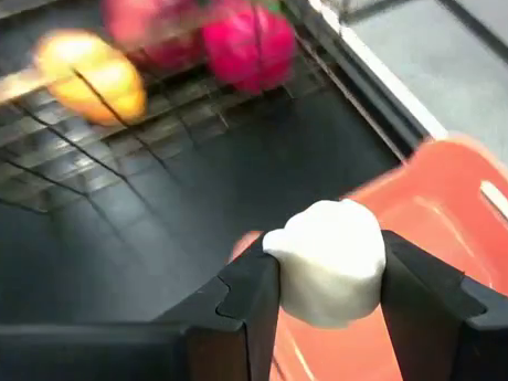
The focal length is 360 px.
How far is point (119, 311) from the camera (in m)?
0.215
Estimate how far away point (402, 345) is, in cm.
8.5
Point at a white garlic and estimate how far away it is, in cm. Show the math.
Pixel: (328, 261)
Edge pixels: (310, 206), (350, 322)
Size in the image = √((350 − 310)² + (322 − 206)²) = 123 px
Actual size ≈ 3.3 cm
Depth = focal length × actual size / size in the image = 360 × 3.3 / 123 = 9.7 cm
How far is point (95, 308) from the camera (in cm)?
21.6
